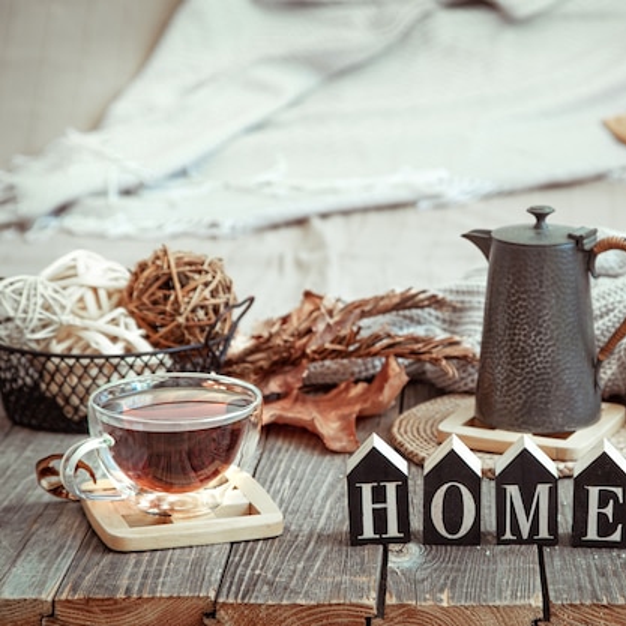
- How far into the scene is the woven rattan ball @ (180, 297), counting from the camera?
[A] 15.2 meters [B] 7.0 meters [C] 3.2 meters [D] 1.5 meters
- D
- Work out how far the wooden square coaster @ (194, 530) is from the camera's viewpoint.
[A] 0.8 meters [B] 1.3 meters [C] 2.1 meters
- B
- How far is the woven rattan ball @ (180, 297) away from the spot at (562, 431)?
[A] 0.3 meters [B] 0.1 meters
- A
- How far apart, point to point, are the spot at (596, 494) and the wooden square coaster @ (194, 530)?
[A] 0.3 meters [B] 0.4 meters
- A
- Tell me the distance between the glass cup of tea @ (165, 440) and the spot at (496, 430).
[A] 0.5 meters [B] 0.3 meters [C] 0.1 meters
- B
